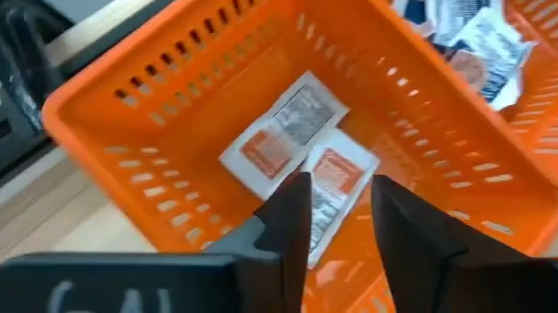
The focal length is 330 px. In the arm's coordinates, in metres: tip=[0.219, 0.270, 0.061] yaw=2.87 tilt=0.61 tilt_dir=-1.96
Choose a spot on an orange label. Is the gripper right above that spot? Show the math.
Orange label: pixel (338, 174)
Going straight down, the gripper lands at: (332, 200)
Error right in the picture ≈ 0.004 m
Error up in the picture ≈ 0.012 m
Picture right, in the arm's axes = (cos(yaw), sin(yaw)) = (cos(2.87), sin(2.87)) = (-0.963, 0.268)
Picture up, in the arm's axes = (-sin(yaw), cos(yaw)) = (-0.268, -0.963)
Move = error right × picture right + error up × picture up = 0.004 × (-0.963, 0.268) + 0.012 × (-0.268, -0.963) = (-0.007, -0.010) m
Goal = tip + move = (0.219, 0.270) + (-0.007, -0.010) = (0.212, 0.260) m
Length of the move = √((-0.007)² + (-0.010)²) = 0.012 m
Lined up (within 0.02 m)? 0.012 < 0.02, so yes
